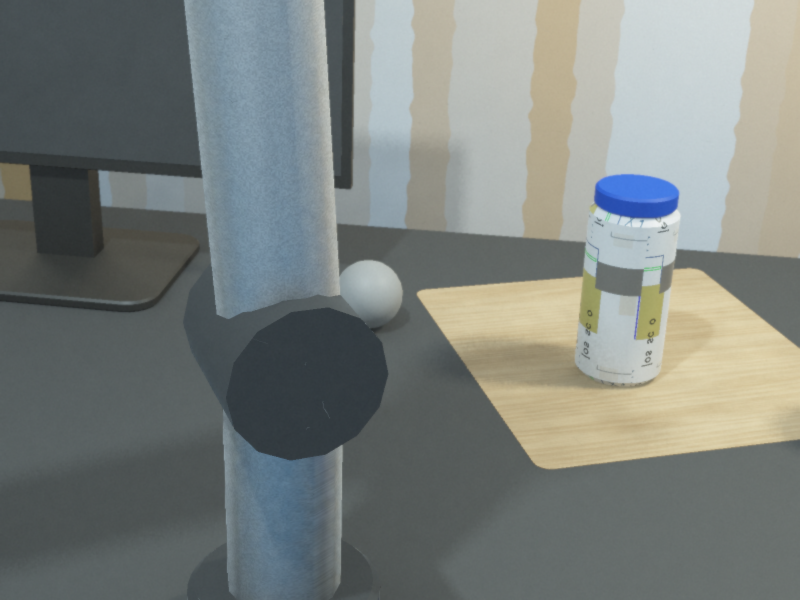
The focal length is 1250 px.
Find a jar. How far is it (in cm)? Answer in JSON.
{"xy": [627, 279], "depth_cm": 92.2}
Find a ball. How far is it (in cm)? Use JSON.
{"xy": [371, 291], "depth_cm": 101.4}
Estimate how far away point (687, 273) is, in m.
1.179
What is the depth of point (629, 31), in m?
1.361
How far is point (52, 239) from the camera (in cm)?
114.4
